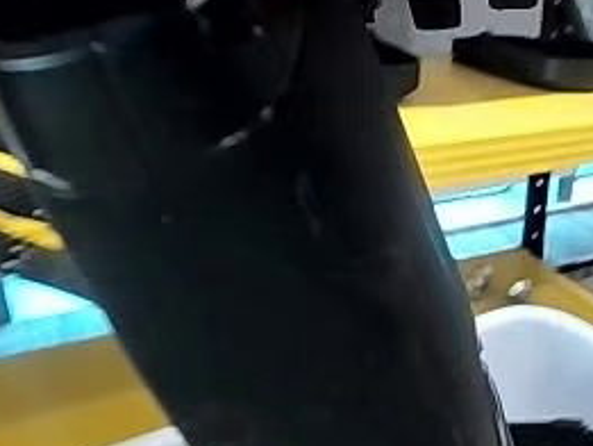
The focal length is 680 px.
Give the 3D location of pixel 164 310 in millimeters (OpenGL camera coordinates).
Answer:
(-11, -8, -66)

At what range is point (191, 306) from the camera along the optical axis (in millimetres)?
65

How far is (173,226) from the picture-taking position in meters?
0.061

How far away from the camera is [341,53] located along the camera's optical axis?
0.061 metres

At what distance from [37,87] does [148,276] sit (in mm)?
18

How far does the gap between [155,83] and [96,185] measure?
0.035 feet

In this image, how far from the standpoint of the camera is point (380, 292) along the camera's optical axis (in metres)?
0.066

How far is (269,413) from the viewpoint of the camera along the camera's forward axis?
0.071 metres

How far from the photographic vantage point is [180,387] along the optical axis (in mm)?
70

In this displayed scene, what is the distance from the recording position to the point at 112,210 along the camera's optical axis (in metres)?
0.061

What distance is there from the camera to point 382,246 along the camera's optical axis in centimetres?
6.5

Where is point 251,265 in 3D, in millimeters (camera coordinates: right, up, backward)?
(-4, -4, -63)

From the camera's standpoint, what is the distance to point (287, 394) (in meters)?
0.070

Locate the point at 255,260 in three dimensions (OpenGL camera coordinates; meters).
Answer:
(-0.003, -0.003, -0.063)

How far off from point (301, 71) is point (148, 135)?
0.013 metres
